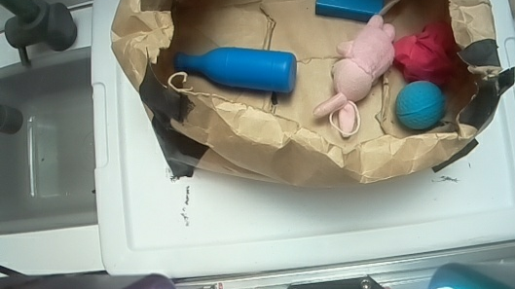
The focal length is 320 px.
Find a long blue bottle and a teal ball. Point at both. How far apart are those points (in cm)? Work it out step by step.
Long blue bottle: pixel (237, 68), depth: about 26.9 cm
Teal ball: pixel (420, 104), depth: about 25.6 cm
Gap across the image: about 15.3 cm
Depth gap = 26.9 - 25.6 = 1.3 cm
Total distance = sqrt(gap across the image^2 + depth gap^2) = sqrt(15.3^2 + 1.3^2) = 15.4 cm
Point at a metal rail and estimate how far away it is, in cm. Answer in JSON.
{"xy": [389, 277], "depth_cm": 27.6}
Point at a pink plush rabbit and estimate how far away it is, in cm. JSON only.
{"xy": [357, 68], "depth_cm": 26.2}
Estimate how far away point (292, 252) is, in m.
0.278
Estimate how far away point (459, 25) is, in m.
0.191
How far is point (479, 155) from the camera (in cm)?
28.2
